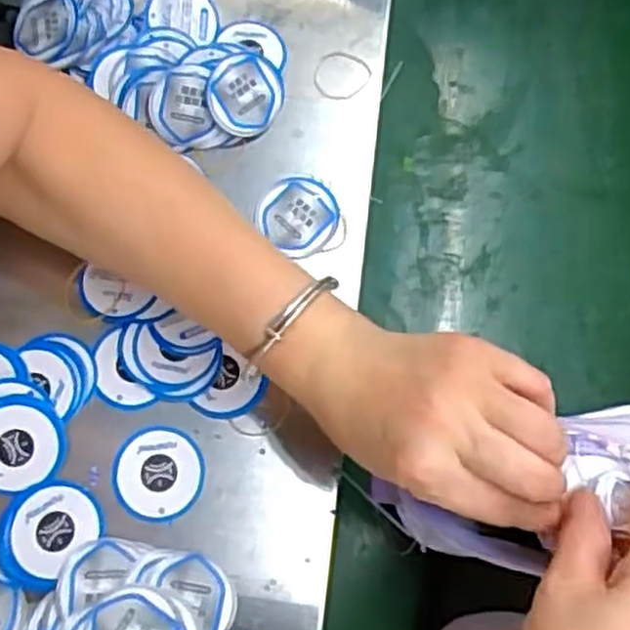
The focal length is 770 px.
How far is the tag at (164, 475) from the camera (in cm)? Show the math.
Edges: (158, 427), (158, 523)
Physical size ≈ 5.2 cm
Size in pixels = 523 - 427 = 96 px
Distance from the camera = focal length · physical size / size in pixels = 770 · 5.2 / 96 = 41.7 cm
